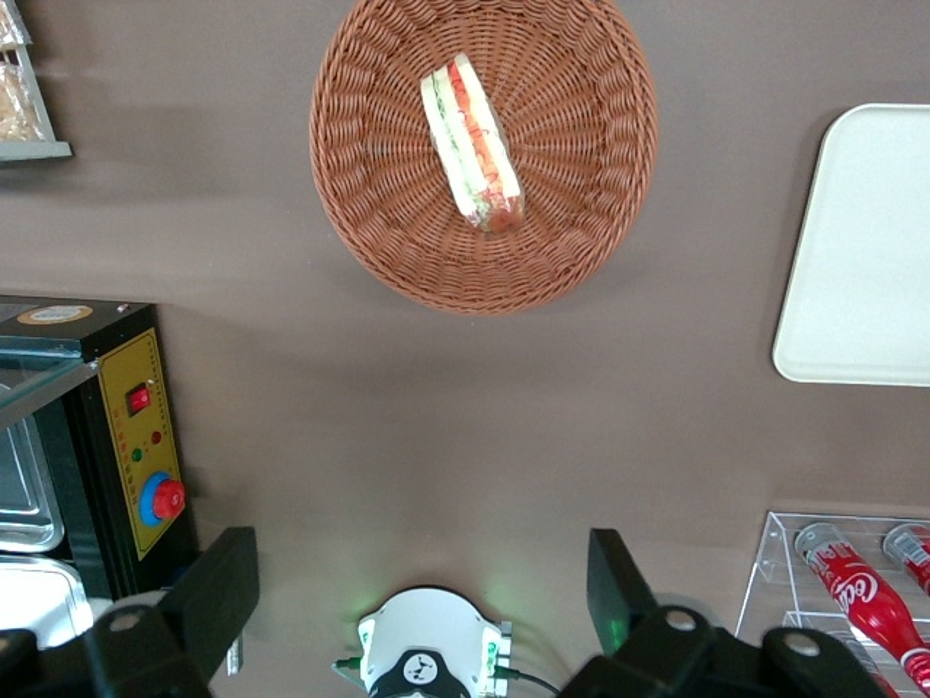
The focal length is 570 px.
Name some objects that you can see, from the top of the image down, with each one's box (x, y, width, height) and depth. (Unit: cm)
brown wicker basket: [311, 0, 346, 314], 49.2 cm
wrapped sandwich: [421, 54, 104, 179], 44.2 cm
white rectangular tray: [773, 105, 157, 280], 56.1 cm
black yellow toy oven: [0, 297, 198, 302], 53.3 cm
silver metal tray: [0, 416, 64, 137], 58.8 cm
clear plastic bin: [737, 512, 193, 185], 69.1 cm
red soda bottle: [795, 524, 135, 173], 54.0 cm
silver metal tray: [0, 555, 93, 94], 61.7 cm

